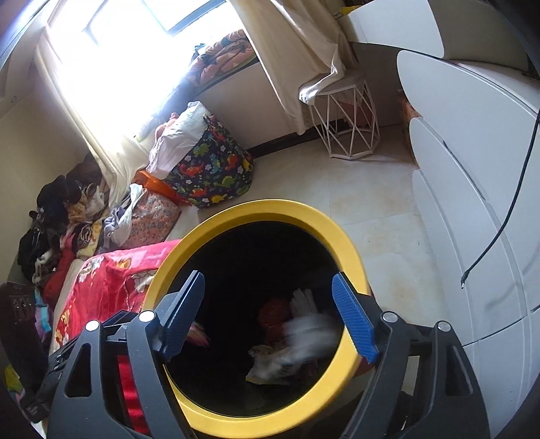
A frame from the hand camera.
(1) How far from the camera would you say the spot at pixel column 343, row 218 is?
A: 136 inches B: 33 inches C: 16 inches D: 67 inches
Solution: B
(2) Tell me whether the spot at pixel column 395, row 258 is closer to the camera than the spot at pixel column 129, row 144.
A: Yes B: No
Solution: A
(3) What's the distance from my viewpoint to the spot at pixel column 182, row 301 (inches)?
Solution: 3 inches
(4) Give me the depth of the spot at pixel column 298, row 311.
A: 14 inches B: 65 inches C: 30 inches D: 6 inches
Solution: A
